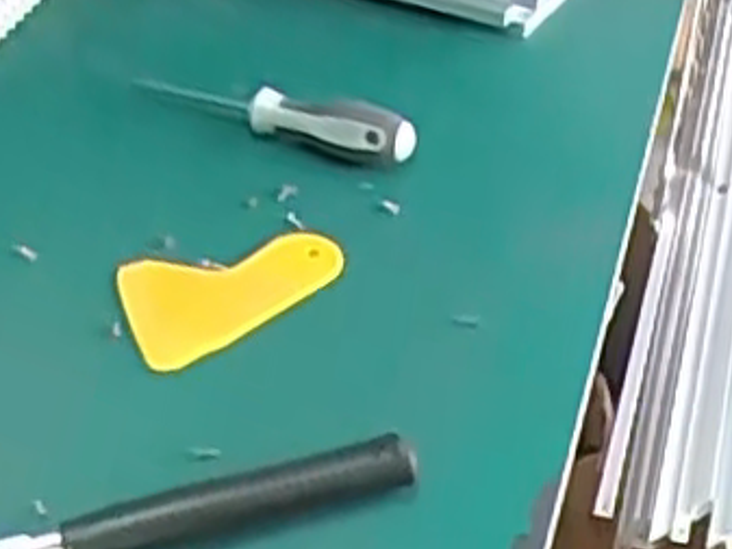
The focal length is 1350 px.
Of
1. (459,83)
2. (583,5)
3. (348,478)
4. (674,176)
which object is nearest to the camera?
(348,478)

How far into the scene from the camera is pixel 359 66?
794 mm

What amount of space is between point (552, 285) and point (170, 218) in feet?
0.66

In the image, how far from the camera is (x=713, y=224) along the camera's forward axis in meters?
1.00

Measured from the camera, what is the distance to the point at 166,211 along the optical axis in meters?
0.66

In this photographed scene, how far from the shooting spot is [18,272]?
0.63 m

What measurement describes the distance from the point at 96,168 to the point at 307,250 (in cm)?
12.9

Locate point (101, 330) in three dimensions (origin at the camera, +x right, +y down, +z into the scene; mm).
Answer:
(-116, 25, 601)

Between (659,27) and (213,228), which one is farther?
(659,27)

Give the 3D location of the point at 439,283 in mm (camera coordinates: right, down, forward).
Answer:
(36, 4, 663)

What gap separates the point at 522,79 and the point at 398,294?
0.21 m

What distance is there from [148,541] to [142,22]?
388 millimetres

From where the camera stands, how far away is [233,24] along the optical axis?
0.80 m

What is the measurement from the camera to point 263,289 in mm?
604

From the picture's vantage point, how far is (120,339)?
0.59m

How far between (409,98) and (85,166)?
0.550 feet

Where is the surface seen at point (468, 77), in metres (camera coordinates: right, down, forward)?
(0.058, -0.113, 0.767)

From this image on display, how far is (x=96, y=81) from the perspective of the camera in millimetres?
761

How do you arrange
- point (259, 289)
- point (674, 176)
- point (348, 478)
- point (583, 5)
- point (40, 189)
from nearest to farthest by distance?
point (348, 478) → point (259, 289) → point (40, 189) → point (583, 5) → point (674, 176)

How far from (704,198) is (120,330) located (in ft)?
1.78

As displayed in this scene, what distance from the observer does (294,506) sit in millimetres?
515

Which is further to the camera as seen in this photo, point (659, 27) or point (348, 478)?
point (659, 27)

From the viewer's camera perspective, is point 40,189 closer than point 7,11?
Yes
